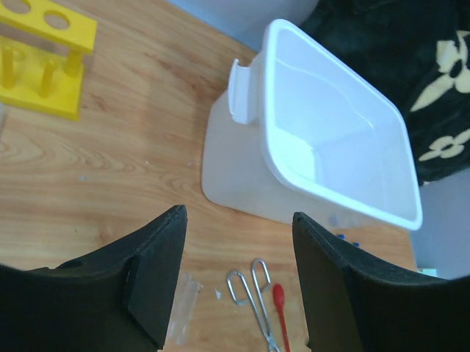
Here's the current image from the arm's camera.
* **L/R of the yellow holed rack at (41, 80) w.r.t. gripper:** left
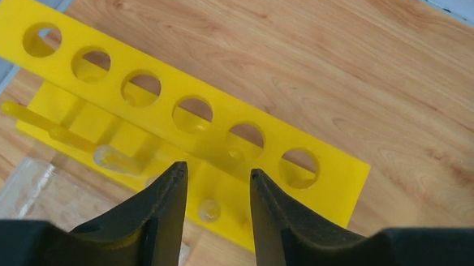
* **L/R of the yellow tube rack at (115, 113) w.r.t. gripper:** left
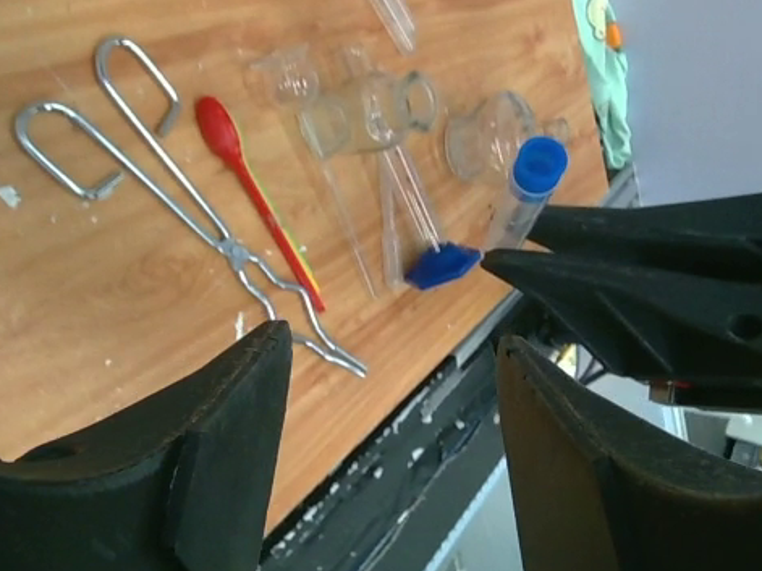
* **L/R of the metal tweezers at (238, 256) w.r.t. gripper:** left
